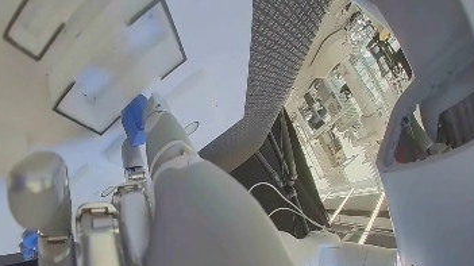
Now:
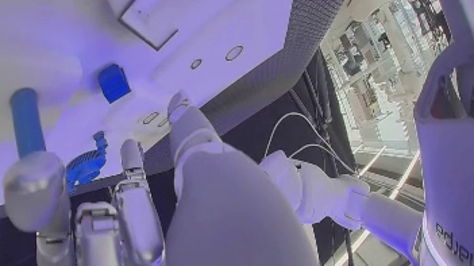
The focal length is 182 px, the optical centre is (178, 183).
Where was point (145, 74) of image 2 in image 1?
[97, 152]
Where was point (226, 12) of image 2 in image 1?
[177, 91]
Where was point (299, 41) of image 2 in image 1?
[259, 108]
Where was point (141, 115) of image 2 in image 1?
[98, 189]
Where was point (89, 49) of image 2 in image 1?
[37, 129]
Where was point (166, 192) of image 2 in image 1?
hidden
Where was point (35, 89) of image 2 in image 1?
out of view
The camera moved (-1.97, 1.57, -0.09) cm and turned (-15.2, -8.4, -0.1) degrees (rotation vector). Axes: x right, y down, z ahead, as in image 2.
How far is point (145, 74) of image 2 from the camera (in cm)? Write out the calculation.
Same point in image 1: (97, 152)
Lens distortion: too large to triangulate
Estimated depth ≈ 15.3 cm
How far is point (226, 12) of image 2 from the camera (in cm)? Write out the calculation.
Same point in image 1: (177, 91)
Lens distortion: too large to triangulate
Estimated depth ≈ 12.0 cm
